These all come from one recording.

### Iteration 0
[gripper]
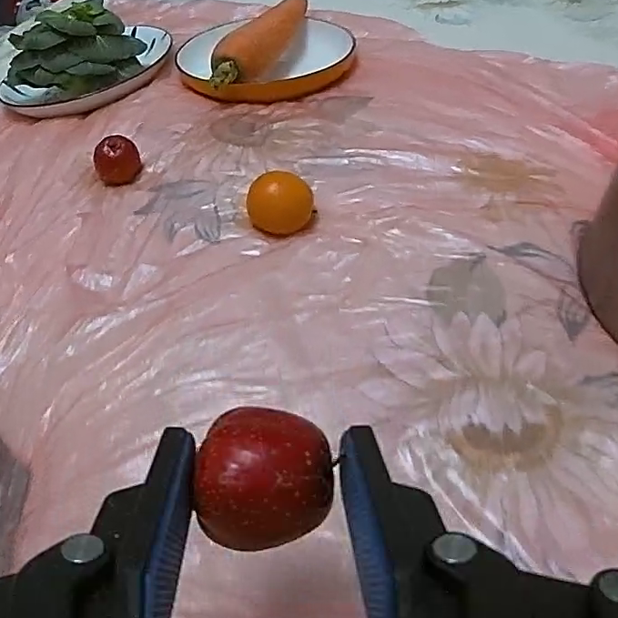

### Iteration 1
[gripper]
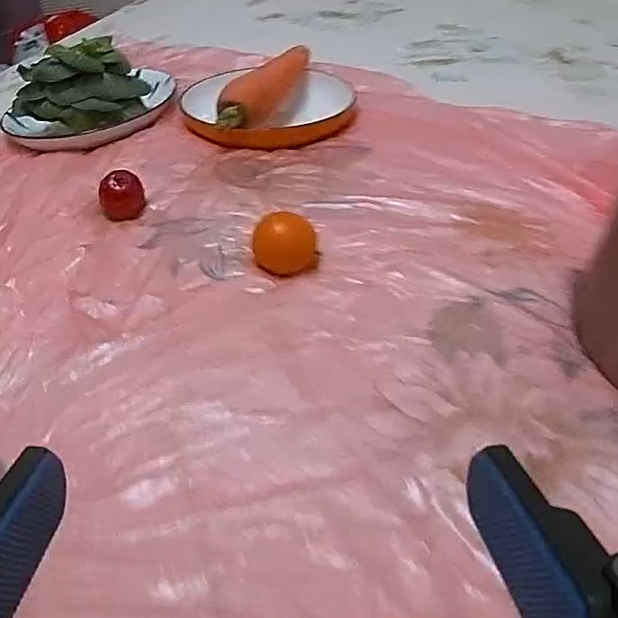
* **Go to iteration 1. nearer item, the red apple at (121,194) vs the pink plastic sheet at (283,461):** pink plastic sheet
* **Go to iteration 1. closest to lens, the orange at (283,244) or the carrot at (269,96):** orange
